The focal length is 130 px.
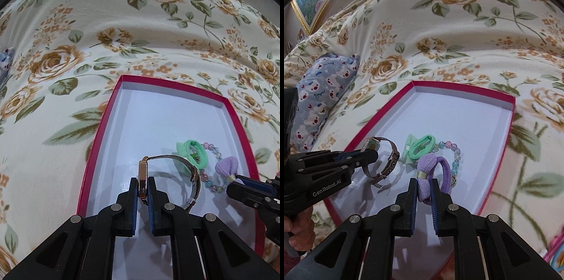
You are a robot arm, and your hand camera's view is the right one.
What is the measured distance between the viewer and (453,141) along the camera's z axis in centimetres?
17.8

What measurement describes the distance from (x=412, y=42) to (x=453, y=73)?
22.1cm

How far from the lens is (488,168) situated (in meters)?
0.140

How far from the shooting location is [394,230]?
0.189 feet

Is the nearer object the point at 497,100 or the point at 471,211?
the point at 471,211

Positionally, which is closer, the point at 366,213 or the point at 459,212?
the point at 459,212

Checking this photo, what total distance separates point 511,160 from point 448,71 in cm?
26.6

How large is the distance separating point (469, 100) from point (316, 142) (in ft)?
1.835

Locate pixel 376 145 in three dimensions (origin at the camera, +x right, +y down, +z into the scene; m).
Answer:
(-0.069, 0.007, 0.181)

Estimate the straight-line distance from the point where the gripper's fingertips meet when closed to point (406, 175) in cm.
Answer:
4.6

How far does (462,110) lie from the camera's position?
207mm

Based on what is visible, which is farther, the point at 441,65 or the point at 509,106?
the point at 441,65

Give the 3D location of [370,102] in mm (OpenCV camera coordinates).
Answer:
(-161, -114, 371)

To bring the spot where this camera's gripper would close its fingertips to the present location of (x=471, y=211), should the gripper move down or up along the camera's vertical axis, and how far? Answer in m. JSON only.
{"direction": "down", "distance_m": 0.030}

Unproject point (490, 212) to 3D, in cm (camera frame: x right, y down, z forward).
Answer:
(6.7, 7.2, 10.8)

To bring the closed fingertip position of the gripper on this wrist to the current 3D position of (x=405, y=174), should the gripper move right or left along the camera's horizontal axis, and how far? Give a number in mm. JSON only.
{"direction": "left", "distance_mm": 23}

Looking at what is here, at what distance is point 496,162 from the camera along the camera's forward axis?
0.138 meters

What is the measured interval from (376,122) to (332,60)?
1.956 ft

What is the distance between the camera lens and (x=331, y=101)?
0.506m

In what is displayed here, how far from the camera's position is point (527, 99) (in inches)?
6.66

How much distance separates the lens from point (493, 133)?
165 mm

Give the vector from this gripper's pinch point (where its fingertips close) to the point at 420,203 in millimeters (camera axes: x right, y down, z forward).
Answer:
(-3, 27, 10)

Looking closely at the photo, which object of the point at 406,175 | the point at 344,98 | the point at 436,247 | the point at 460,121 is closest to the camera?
the point at 436,247

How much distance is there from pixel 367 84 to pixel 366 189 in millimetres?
469

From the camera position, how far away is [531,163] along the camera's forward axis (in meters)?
0.119

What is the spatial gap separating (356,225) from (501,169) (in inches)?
5.89

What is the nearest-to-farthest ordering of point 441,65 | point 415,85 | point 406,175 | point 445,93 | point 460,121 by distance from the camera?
point 406,175, point 460,121, point 445,93, point 415,85, point 441,65
